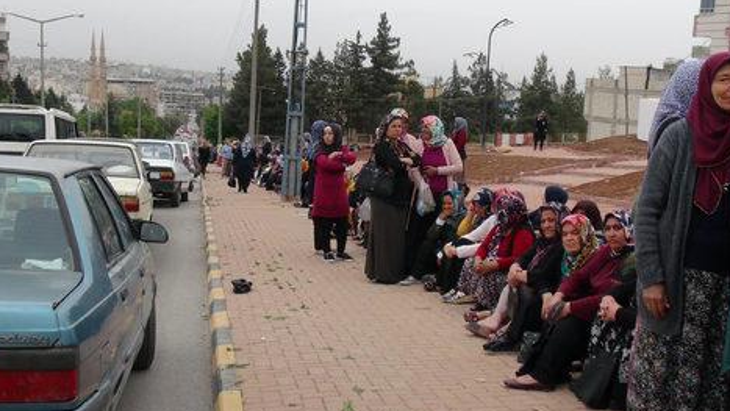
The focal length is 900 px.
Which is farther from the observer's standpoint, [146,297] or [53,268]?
[146,297]

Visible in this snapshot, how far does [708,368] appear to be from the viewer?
12.9ft

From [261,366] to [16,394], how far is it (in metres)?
3.33

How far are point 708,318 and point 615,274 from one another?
2074 millimetres

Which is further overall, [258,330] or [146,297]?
[258,330]

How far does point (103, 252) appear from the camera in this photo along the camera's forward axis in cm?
450

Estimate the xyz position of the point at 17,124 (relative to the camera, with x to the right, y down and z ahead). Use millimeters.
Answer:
(-7998, -1872, 20673)

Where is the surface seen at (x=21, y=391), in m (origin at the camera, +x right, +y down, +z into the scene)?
(-1.26, 0.68, 3.26)

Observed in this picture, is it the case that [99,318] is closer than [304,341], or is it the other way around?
[99,318]

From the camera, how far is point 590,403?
5.58 meters

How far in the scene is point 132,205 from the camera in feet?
39.3

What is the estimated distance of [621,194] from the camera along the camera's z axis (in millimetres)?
21994

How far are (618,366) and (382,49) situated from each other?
7178cm

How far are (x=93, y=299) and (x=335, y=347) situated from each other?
3582 millimetres

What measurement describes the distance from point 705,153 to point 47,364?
2829mm

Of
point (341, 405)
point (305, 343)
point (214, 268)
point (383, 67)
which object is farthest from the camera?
point (383, 67)

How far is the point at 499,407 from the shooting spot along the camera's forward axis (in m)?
5.58

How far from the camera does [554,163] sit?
33.5 m

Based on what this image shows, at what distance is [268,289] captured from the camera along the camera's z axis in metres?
9.90

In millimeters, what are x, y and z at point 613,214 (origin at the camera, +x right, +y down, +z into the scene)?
(1634, 62, 5902)

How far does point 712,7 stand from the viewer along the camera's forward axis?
5150 centimetres

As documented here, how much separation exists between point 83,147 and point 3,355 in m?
10.2

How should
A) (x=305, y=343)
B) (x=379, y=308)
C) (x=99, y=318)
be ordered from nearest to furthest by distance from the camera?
(x=99, y=318)
(x=305, y=343)
(x=379, y=308)
